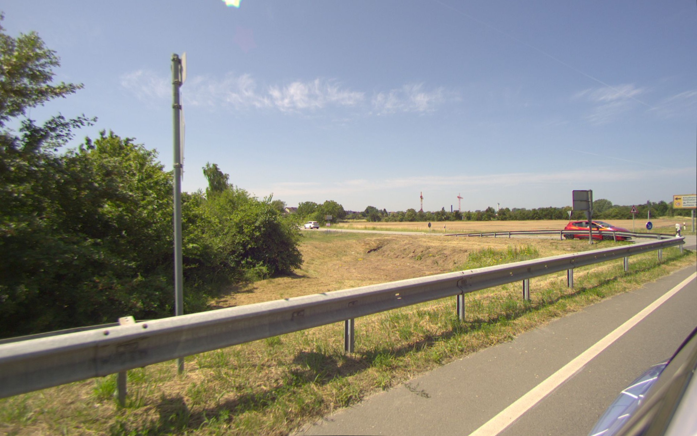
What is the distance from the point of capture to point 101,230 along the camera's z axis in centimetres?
839

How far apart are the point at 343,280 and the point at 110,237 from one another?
16.1 m

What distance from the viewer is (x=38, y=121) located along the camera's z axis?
7194mm

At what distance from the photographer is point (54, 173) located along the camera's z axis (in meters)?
6.89

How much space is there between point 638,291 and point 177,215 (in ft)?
34.9

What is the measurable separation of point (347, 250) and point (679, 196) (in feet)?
105

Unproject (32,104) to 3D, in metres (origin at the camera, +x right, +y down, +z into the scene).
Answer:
(-6.63, -2.24, 7.68)

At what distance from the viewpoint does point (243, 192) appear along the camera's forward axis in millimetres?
16882

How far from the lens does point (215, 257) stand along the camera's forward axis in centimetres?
1259

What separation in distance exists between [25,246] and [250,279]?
847 cm

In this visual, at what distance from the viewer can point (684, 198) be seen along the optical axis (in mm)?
34005

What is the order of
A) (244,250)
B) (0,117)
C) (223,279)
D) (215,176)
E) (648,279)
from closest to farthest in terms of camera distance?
(0,117)
(648,279)
(223,279)
(244,250)
(215,176)

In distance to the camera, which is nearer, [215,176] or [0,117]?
[0,117]

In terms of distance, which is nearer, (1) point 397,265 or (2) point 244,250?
(2) point 244,250

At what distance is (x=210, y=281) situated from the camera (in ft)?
42.1

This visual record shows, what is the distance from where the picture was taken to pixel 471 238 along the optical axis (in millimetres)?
31176

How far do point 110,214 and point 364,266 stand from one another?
2117 centimetres

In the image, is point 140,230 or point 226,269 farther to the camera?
point 226,269

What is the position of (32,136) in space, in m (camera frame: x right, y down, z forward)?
(-6.04, -1.44, 6.99)

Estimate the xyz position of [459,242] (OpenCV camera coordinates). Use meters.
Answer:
(9.76, 2.29, 30.30)

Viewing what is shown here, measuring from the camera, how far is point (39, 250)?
5605 mm

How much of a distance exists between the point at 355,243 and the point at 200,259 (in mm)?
23857

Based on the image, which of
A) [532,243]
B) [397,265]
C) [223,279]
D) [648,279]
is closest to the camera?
[648,279]
